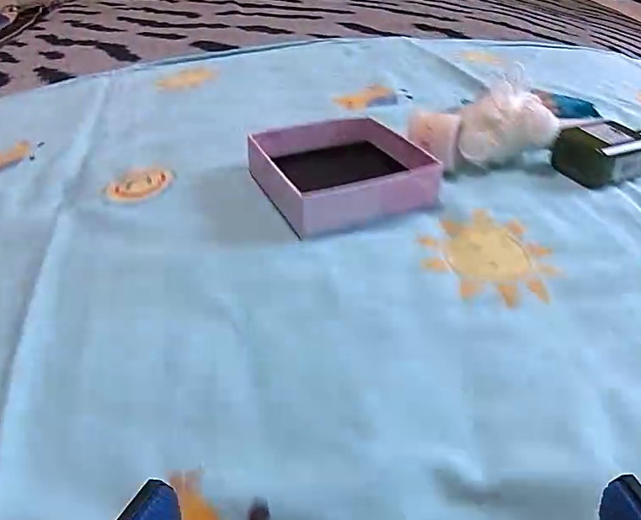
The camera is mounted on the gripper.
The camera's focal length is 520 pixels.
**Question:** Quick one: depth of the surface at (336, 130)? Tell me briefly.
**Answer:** From where the picture was taken, the surface at (336, 130) is about 29.3 cm away.

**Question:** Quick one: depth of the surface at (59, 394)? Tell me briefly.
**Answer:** From where the picture was taken, the surface at (59, 394) is about 16.5 cm away.

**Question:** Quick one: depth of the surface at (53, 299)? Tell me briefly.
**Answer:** From where the picture was taken, the surface at (53, 299) is about 20.7 cm away.

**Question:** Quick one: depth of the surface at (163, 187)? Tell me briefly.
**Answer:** From where the picture was taken, the surface at (163, 187) is about 27.7 cm away.

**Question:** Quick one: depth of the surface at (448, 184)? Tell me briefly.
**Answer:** From where the picture was taken, the surface at (448, 184) is about 26.9 cm away.

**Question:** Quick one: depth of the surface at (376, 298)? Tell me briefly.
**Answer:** From where the picture was taken, the surface at (376, 298) is about 19.8 cm away.

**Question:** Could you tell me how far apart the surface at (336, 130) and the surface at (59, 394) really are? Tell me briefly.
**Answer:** The Euclidean distance from the surface at (336, 130) to the surface at (59, 394) measures 20.2 cm.

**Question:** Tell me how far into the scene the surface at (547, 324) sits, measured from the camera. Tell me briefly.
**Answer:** The range from the camera to the surface at (547, 324) is 18.2 cm.

